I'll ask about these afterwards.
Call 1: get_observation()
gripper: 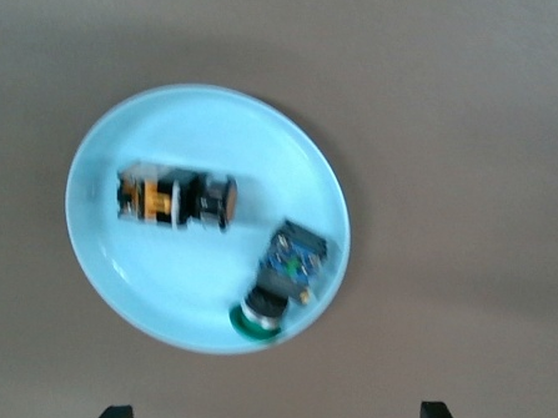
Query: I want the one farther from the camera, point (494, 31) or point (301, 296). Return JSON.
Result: {"result": "point (301, 296)"}
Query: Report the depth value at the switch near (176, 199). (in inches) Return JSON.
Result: {"result_in": 11.3}
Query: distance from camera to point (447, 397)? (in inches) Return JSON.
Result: {"result_in": 14.1}
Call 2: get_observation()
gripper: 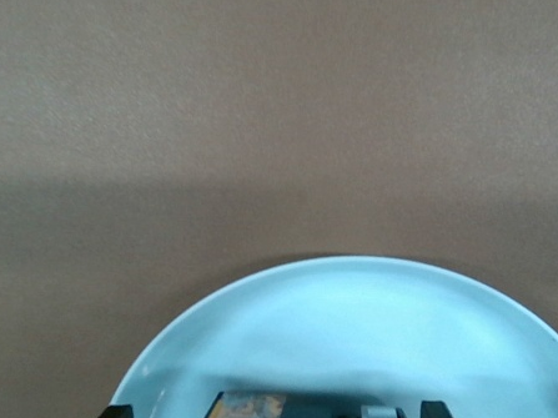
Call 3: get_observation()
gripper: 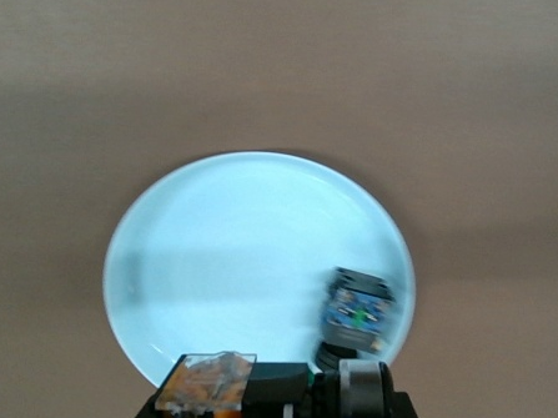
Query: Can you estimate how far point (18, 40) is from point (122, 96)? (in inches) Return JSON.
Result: {"result_in": 2.3}
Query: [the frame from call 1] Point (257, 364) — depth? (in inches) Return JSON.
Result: {"result_in": 14.6}
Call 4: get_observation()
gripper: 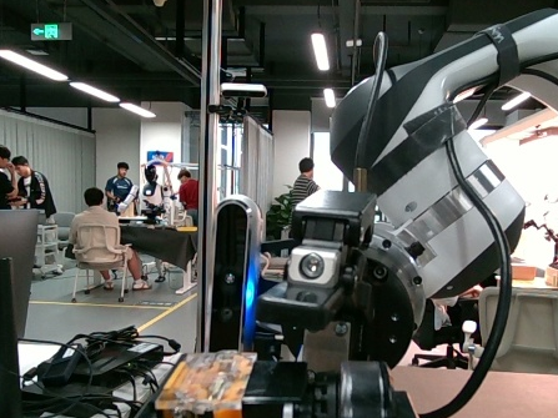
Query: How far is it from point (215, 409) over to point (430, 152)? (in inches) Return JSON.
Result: {"result_in": 11.1}
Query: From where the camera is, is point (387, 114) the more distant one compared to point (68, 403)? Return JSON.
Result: {"result": false}
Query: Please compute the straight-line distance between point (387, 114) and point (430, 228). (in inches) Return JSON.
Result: {"result_in": 3.7}
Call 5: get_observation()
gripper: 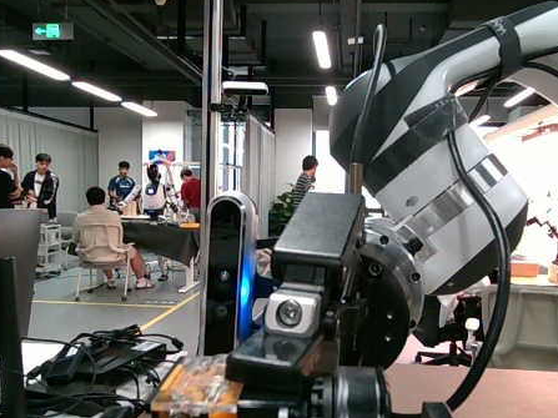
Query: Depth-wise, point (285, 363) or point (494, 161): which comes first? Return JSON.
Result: {"result": "point (285, 363)"}
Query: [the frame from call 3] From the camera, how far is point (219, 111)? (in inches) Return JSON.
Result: {"result_in": 10.9}
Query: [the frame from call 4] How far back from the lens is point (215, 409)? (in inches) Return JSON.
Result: {"result_in": 4.9}
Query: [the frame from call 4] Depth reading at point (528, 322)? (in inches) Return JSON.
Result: {"result_in": 76.6}
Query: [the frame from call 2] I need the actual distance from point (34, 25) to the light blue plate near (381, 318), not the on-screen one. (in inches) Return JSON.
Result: {"result_in": 6.3}
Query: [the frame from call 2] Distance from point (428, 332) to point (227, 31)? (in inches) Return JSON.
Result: {"result_in": 5.0}
